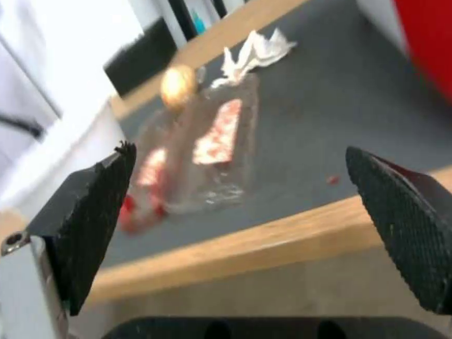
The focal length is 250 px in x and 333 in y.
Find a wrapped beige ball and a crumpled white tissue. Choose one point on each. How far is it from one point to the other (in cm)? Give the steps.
Wrapped beige ball: at (177, 85), depth ≈ 47.6 cm
Crumpled white tissue: at (256, 54), depth ≈ 42.3 cm
Difference in the image plane ≈ 14.3 cm
Depth difference = 47.6 − 42.3 = 5.3 cm
Distance = √(difference in the image plane² + depth difference²) = √(14.3² + 5.3²) = 15.3 cm
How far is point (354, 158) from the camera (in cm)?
11.7
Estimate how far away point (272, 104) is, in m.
0.348
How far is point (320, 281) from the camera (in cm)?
20.2
